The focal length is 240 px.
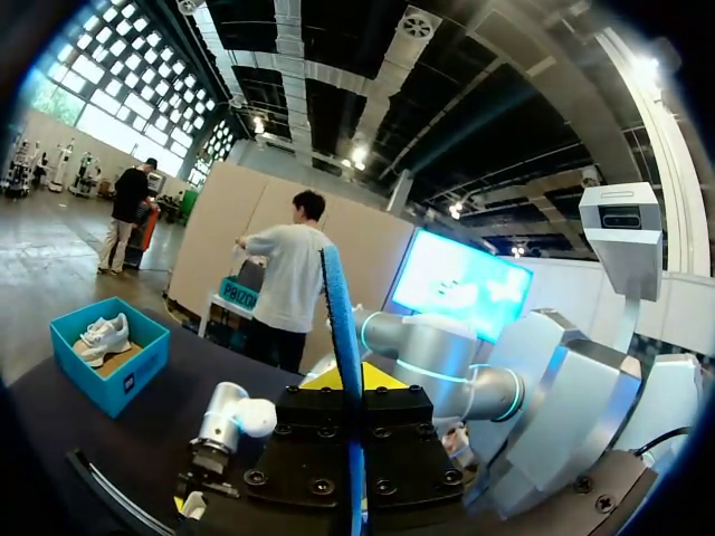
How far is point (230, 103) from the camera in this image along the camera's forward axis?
5053 mm

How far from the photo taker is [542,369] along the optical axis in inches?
13.18

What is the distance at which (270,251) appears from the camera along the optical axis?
1560 millimetres

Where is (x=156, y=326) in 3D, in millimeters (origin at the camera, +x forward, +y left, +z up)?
(582, 682, -182)

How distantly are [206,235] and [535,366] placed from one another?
276.8 centimetres

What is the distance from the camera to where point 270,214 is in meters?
2.202

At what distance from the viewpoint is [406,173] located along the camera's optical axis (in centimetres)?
592.8

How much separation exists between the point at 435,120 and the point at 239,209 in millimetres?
4183

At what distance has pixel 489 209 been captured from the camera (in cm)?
576.6

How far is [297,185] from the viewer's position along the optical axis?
2198 mm

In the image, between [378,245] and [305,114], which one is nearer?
[378,245]

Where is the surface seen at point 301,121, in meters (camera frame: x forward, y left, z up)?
(5.237, 1.459, 4.063)

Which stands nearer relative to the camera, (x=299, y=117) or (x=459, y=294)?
(x=459, y=294)

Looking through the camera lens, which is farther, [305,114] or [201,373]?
[305,114]

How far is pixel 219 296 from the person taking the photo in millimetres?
1629

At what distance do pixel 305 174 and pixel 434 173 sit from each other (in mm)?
3981

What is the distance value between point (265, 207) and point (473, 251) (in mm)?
1971
